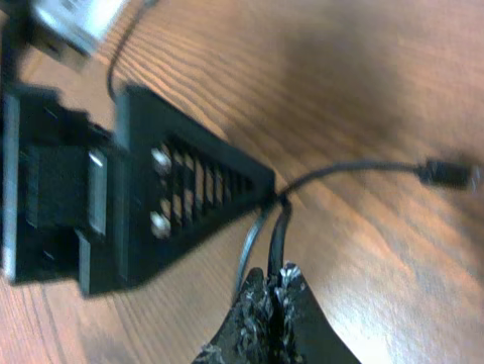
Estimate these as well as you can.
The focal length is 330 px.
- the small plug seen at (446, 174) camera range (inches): 7.2
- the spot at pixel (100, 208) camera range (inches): 4.1
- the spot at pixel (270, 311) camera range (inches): 2.7
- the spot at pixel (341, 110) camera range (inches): 9.4
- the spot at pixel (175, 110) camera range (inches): 4.3
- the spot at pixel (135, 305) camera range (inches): 11.5
